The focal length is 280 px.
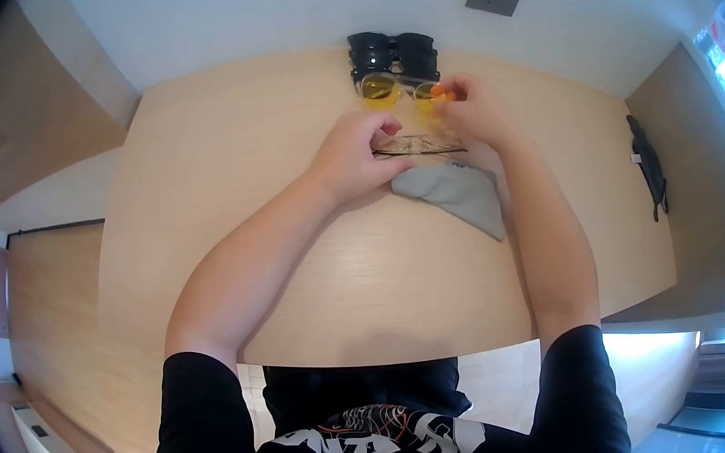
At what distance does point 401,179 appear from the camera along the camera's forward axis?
0.335m

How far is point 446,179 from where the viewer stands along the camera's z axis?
1.099 ft

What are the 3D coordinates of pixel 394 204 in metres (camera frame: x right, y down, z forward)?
(0.039, -0.027, 0.345)

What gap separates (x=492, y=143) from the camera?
0.287 m

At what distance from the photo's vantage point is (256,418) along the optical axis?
0.909 m

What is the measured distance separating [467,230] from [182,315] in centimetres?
34.1

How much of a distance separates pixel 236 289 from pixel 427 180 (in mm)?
250

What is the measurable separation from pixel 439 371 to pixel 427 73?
1.801 feet

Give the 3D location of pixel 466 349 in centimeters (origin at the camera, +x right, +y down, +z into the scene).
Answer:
(12.7, 15.1, 30.3)

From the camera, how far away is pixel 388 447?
220mm

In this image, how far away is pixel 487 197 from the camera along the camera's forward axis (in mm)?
336

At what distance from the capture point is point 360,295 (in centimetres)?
31.3

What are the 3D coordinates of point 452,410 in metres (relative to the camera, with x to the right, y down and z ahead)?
(0.177, 0.365, 0.449)

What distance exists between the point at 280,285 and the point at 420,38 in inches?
17.71

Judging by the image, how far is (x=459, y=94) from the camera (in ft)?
1.106

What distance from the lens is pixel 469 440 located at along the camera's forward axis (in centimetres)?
19.1
